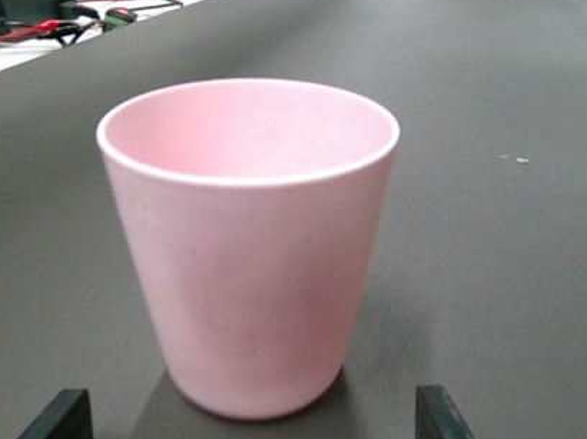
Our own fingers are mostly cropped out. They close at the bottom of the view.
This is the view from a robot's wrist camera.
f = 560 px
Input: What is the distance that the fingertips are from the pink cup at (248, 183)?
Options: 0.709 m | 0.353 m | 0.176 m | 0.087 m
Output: 0.087 m
